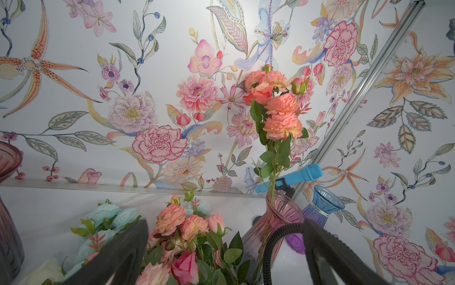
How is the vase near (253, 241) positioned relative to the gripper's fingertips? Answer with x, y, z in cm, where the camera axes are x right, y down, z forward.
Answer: (7.0, 18.9, 30.2)
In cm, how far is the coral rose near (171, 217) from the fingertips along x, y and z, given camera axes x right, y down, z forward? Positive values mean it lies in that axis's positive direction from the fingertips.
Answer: (-11.5, 10.5, 24.4)
